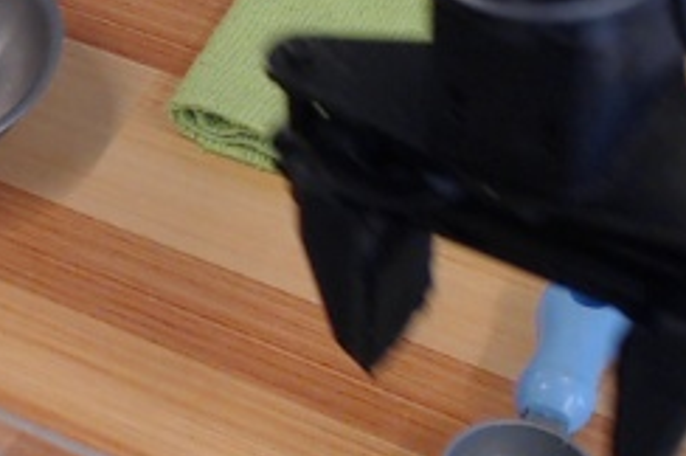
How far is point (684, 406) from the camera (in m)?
0.287
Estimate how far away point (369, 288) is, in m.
0.327
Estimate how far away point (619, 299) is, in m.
0.294
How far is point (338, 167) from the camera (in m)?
0.310
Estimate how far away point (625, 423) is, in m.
0.300
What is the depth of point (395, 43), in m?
0.311
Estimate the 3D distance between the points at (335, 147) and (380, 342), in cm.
5.0
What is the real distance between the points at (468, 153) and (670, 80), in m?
0.040
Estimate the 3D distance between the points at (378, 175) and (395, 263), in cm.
2.8
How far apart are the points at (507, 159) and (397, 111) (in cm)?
2.5
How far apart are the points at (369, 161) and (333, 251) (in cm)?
1.9
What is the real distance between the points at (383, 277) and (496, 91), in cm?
6.8
